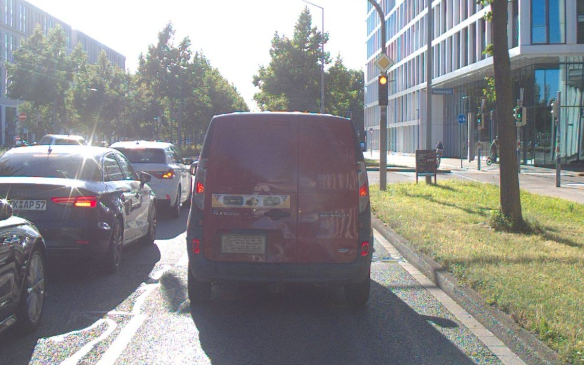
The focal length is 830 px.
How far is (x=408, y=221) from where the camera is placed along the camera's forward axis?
48.1 feet

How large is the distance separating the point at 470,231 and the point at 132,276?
559 centimetres

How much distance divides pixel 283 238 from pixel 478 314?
1.90 meters

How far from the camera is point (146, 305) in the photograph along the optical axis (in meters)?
7.76

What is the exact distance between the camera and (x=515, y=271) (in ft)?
29.4

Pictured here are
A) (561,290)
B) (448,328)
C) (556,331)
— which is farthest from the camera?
(561,290)

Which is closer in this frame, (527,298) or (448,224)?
(527,298)

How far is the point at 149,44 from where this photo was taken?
69.0 m

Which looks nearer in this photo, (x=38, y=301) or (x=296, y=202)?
(x=38, y=301)

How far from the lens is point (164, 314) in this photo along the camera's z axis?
24.5 ft

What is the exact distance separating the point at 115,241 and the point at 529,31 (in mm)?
43956

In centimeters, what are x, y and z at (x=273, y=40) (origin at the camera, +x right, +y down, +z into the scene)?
(-155, -1130, 6876)

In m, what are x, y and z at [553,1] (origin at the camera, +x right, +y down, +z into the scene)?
(15.58, -10.28, 48.90)

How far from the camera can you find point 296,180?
750cm

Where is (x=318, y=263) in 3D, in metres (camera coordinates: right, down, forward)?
(0.24, 0.69, 7.49)

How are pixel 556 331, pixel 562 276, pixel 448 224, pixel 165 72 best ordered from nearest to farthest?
pixel 556 331 → pixel 562 276 → pixel 448 224 → pixel 165 72

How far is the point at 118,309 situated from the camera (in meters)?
7.58

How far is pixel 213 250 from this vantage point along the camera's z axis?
7.50 metres

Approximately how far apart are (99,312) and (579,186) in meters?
26.9

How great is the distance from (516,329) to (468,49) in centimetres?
5767

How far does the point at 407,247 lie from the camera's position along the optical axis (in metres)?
11.9

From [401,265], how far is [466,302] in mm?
2679

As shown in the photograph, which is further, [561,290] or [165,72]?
[165,72]
